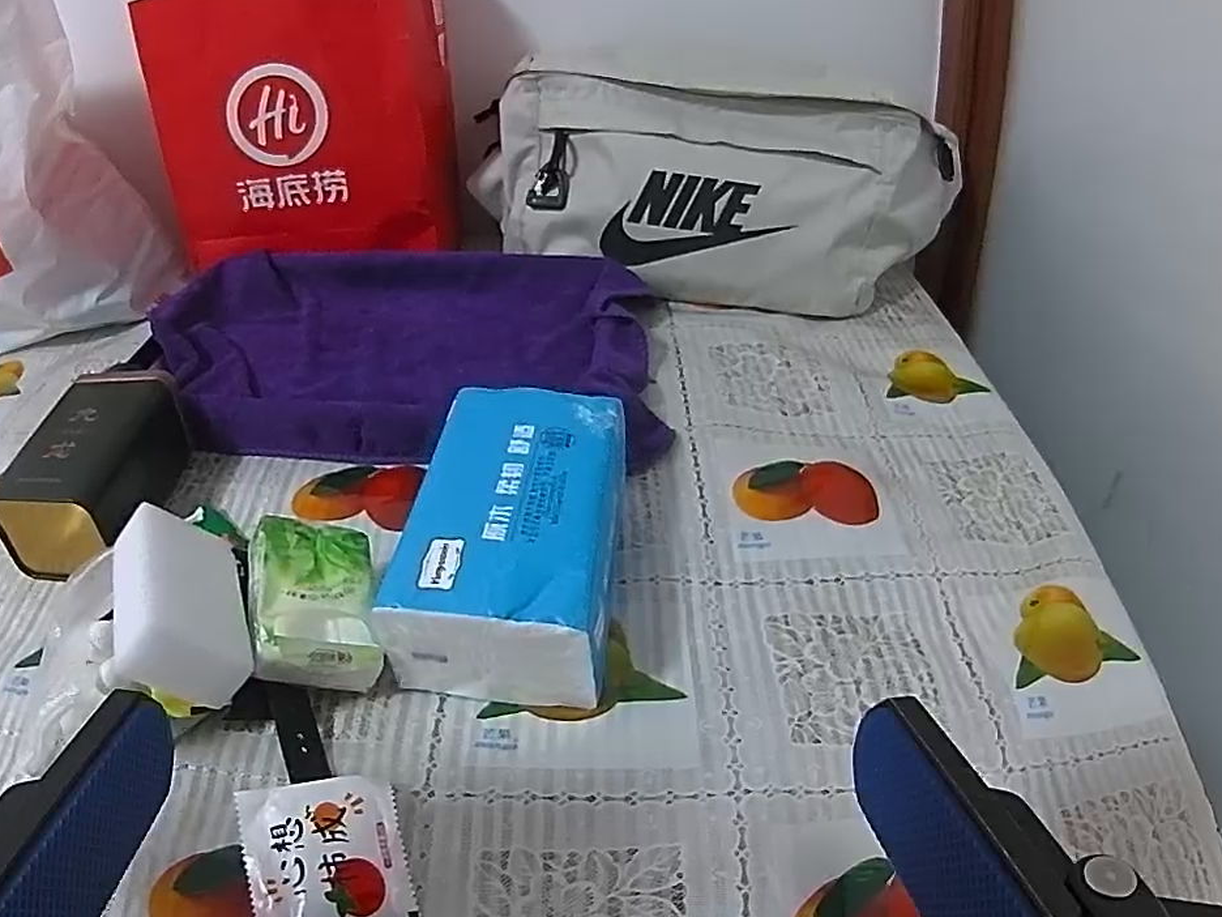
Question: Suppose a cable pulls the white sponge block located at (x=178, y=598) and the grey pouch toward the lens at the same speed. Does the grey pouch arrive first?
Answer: no

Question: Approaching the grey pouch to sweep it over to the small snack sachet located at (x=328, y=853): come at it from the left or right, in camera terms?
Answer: right

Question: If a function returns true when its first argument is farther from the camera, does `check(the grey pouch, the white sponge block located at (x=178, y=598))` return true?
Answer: yes

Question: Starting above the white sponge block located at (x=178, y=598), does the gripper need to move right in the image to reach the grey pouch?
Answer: yes

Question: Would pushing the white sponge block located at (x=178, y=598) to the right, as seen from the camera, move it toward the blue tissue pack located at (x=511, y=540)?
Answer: yes

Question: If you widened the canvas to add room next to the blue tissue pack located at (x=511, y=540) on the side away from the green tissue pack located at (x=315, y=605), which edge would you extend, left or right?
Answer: right

